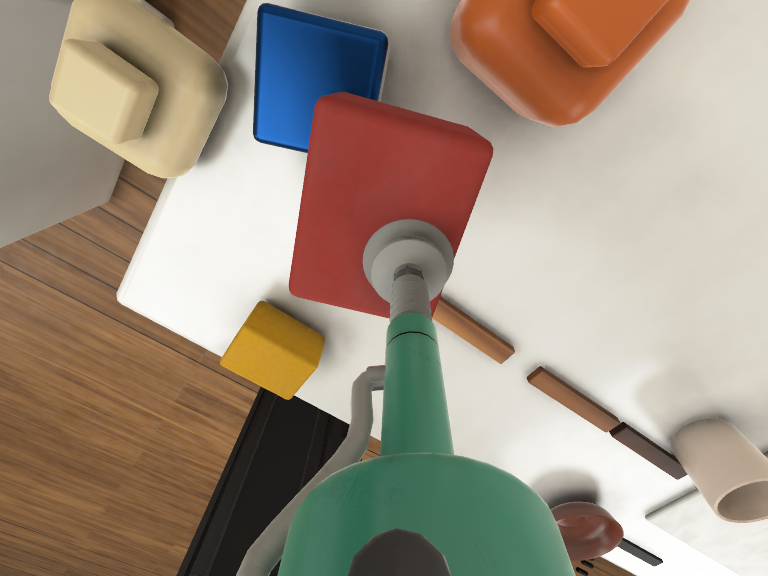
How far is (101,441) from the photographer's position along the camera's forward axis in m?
1.84

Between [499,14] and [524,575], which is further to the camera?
[499,14]

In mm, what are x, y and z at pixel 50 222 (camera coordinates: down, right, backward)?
(-175, -892, -1021)

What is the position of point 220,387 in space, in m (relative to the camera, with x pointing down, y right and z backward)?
(0.427, -0.702, -1.639)

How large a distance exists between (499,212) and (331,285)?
0.20m

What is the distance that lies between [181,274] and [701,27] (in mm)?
469

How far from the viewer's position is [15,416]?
1770 millimetres

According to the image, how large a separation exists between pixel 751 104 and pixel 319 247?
34.8cm

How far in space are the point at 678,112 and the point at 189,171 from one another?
397mm

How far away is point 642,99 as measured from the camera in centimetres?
29.1

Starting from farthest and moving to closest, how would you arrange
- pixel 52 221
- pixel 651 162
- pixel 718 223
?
pixel 52 221 > pixel 718 223 > pixel 651 162

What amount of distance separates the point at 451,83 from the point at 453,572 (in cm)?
31.1

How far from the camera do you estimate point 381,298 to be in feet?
0.65

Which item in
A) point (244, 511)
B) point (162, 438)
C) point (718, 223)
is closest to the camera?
point (718, 223)

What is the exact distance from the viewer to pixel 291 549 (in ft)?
0.20

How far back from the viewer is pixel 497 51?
0.680 ft

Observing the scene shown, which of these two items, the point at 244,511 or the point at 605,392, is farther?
the point at 244,511

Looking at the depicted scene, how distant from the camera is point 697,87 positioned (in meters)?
0.29

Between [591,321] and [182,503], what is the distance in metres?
2.40

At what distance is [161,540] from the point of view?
2.25 m

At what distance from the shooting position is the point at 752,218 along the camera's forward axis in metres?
0.33

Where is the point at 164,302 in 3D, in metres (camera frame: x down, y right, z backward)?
(0.015, -0.227, -0.394)
